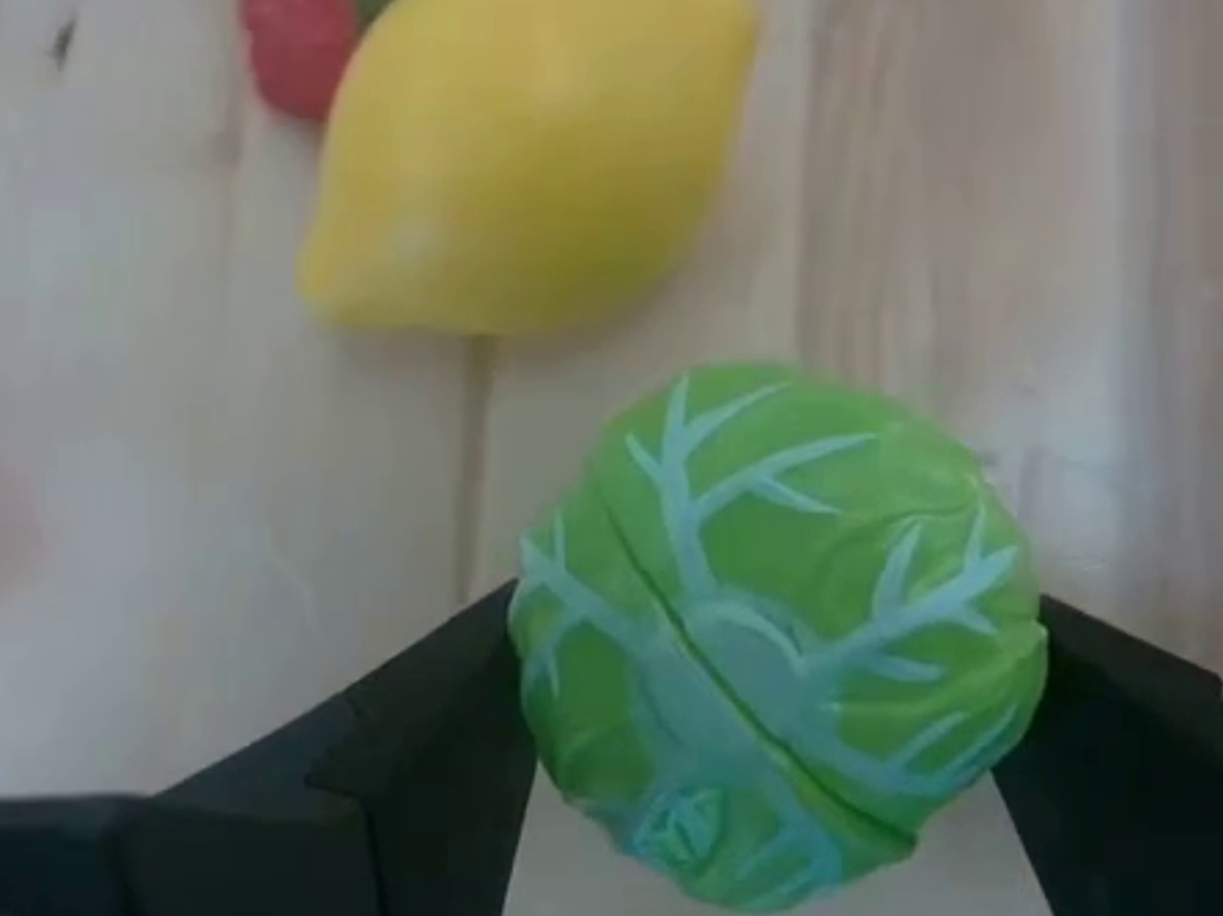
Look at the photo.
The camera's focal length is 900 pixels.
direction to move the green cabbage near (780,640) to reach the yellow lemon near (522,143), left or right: left
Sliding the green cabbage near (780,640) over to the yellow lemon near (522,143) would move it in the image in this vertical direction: up.
